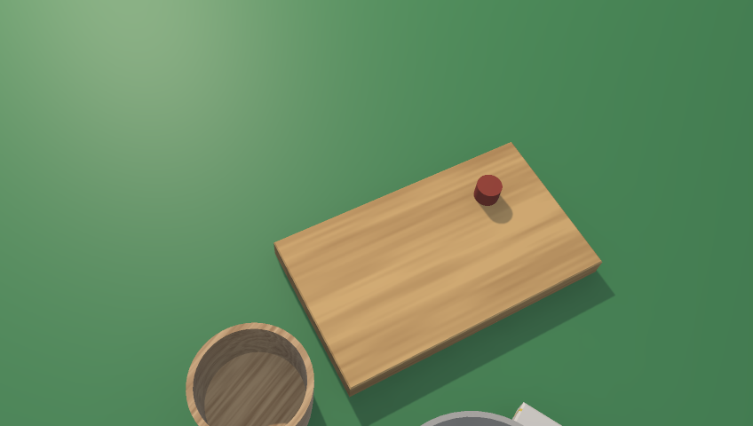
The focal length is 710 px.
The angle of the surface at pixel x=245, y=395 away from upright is 90°.
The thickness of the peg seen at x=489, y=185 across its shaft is 0.010 meters.
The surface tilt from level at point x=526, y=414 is 1°.
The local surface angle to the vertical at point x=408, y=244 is 90°.
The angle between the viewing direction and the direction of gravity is 31°.
